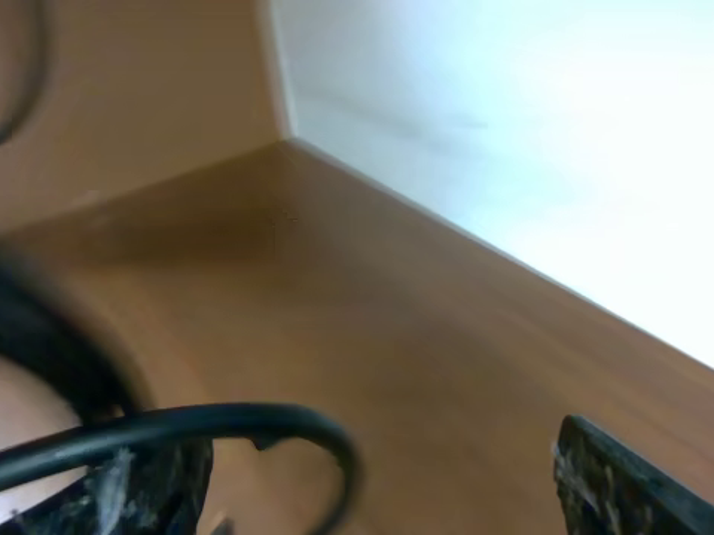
Compute the norm of the vector from the surface at [626, 73] to the surface at [377, 43].
A. 22 cm
B. 40 cm
Answer: B.
Which has the larger depth value, the surface at [31, 63] or the surface at [626, 73]?
A. the surface at [31, 63]
B. the surface at [626, 73]
Answer: A.
Measure how far the surface at [275, 88] and the surface at [155, 180] are from each other.
A. 31 cm
B. 16 cm
C. 59 cm
Answer: A.
what is distance of the surface at [275, 88] to the camera
A. 232 cm
B. 103 cm
C. 154 cm
D. 349 cm
Answer: B.
Is the surface at [155, 180] more remote from the camera than the surface at [330, 275]?
A. No
B. Yes
Answer: B.
Which is more close to camera, the surface at [586, 452] or the surface at [377, 43]?
A. the surface at [586, 452]
B. the surface at [377, 43]
Answer: A.
how far away is the surface at [330, 275] from the surface at [31, 63]
A. 112 cm
B. 57 cm
Answer: B.
